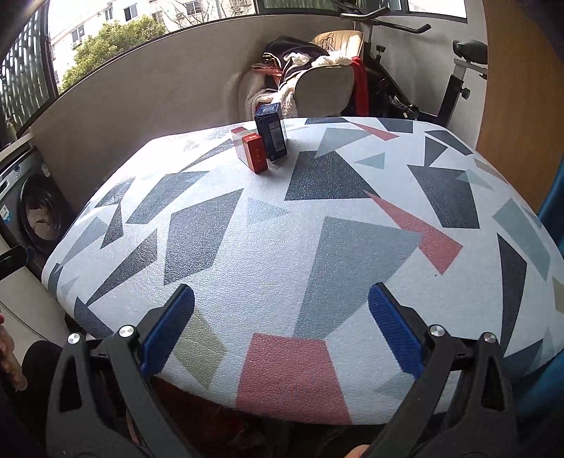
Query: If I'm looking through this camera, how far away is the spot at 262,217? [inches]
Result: 9.9in.
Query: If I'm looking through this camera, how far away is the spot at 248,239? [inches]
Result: 9.1in.
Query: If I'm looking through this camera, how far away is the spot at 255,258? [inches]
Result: 8.3in.
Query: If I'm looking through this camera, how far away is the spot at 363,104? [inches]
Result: 35.0in.
